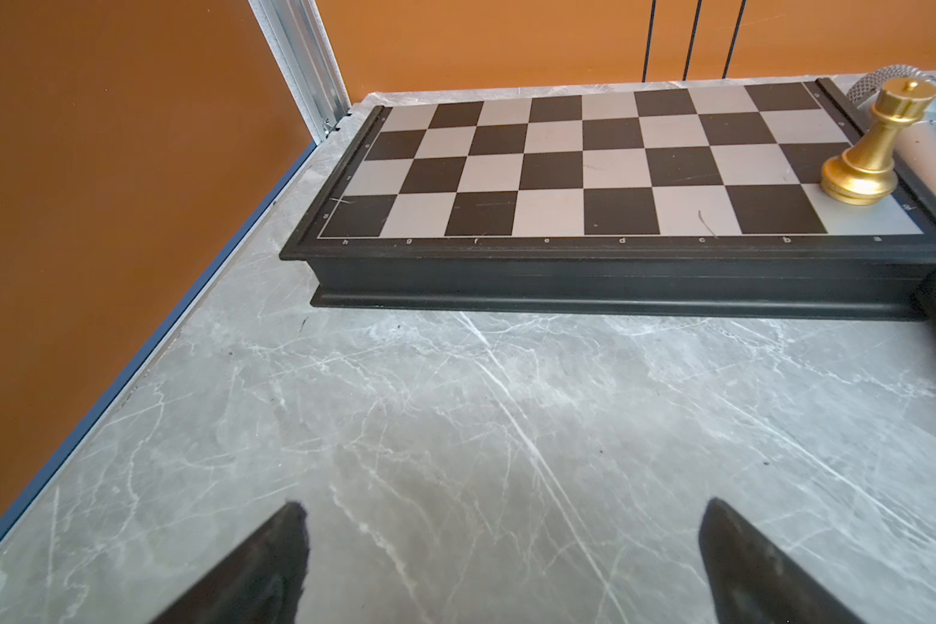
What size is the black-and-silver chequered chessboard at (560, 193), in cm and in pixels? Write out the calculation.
Physical size ≈ 31.2 cm
Opposite edges: (322, 190), (935, 200)
Size in the image = √((935 − 322)² + (200 − 190)²) = 613 px
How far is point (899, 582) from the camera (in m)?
0.13
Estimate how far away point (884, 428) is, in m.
0.16
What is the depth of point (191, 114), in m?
0.32
